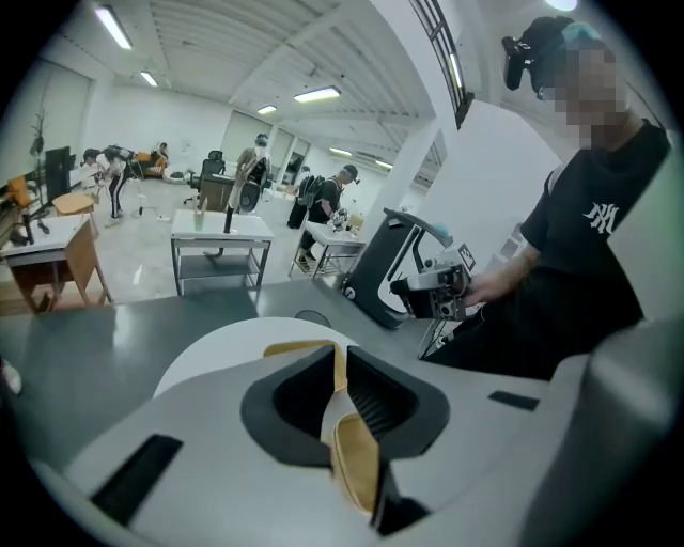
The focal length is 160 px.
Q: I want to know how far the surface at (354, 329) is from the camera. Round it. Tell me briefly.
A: 1.4 metres from the camera.
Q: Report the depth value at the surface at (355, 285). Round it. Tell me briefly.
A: 1.7 metres or so.
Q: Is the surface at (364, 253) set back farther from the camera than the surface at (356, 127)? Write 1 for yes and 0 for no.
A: 0
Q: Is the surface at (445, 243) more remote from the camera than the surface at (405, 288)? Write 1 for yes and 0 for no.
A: 1
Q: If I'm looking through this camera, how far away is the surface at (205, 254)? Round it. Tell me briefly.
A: 1.1 metres, roughly.
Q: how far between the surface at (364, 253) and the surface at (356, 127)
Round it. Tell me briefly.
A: About 3.8 metres, straight-line.
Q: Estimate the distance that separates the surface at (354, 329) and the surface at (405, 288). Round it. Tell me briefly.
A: Approximately 1.3 metres.
